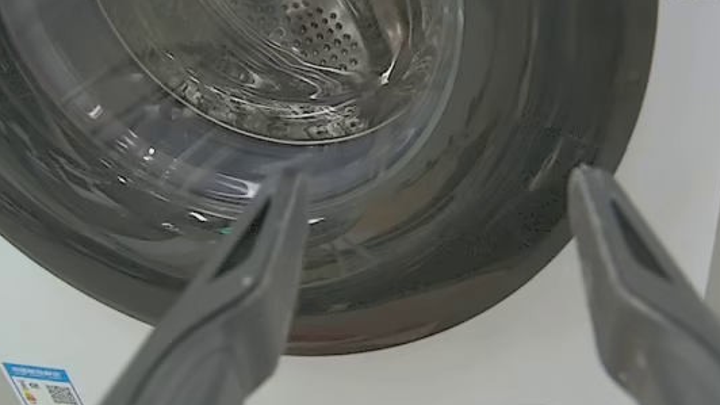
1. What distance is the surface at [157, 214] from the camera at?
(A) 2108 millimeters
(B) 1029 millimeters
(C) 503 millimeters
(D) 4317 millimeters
C
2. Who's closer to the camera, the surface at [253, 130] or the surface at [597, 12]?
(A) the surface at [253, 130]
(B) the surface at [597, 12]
B
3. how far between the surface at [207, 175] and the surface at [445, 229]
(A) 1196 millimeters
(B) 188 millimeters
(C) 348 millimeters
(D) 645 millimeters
B
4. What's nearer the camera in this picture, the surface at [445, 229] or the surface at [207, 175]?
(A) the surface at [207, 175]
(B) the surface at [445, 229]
B
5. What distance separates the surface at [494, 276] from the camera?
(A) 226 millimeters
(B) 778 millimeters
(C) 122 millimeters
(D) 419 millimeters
D
